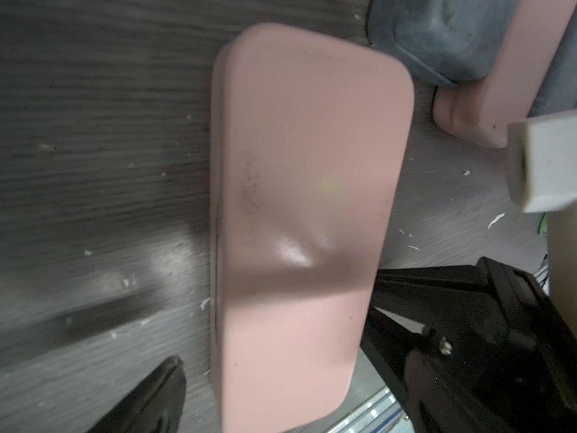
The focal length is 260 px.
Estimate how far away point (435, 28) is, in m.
0.10
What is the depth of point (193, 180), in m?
0.10
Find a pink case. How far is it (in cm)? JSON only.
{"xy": [312, 102], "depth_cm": 7.9}
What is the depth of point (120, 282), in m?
0.10
